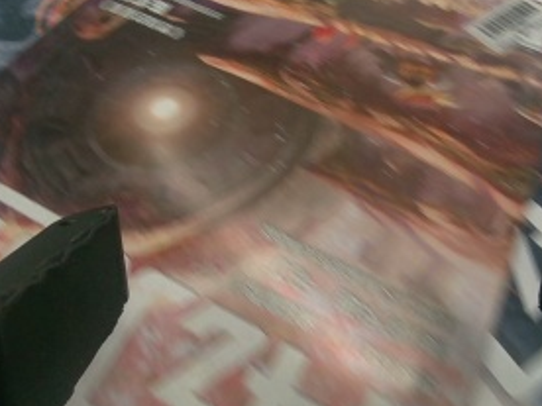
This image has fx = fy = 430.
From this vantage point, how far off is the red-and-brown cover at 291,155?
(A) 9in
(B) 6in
(B)
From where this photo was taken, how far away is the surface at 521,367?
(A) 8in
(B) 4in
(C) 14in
(B)
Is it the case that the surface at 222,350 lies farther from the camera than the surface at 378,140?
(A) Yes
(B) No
(B)
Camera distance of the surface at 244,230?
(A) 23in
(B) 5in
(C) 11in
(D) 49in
(B)
